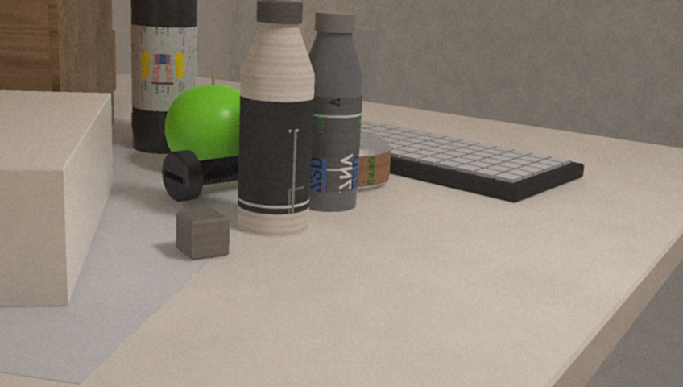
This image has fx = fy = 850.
From the camera, how far is the bottle @ column 335, row 113?
A: 12.8 cm
B: 21.6 cm
C: 36.5 cm
D: 61.5 cm
Answer:
D: 61.5 cm
Nearer to camera: the bolt @ column 195, row 173, or the block @ column 202, row 234?
A: the block
B: the bolt
Answer:
A: the block
So how much further back is the point at column 371, row 140 than the point at column 363, row 324, then?
A: 28.0 cm
B: 45.3 cm
Answer:
A: 28.0 cm
Estimate the real-world distance between the bolt @ column 195, row 173 and the block @ column 202, row 234.
A: 6.6 cm
B: 11.8 cm
Answer:
B: 11.8 cm
Using depth, how far is the bottle @ column 335, row 113 from the point at column 371, row 140?
A: 5.4 cm
B: 2.7 cm
C: 1.3 cm
D: 11.1 cm
Answer:
D: 11.1 cm
Which is nearer to the camera, would you say: the point at column 39, row 243 or the point at column 271, row 231?
A: the point at column 271, row 231
B: the point at column 39, row 243
Answer:
B: the point at column 39, row 243
